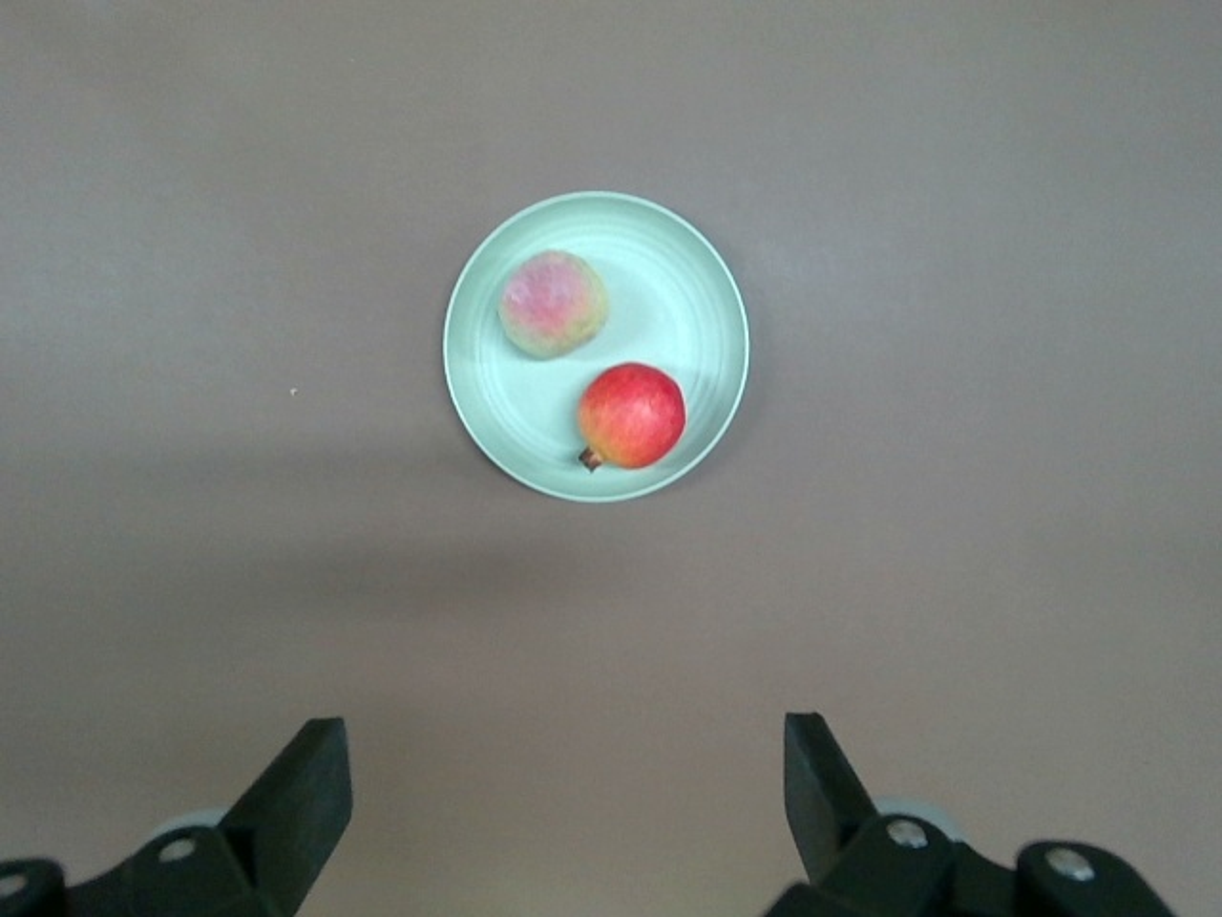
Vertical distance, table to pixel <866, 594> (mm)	0
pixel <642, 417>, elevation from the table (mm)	71
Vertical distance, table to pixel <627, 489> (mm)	20
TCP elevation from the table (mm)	421
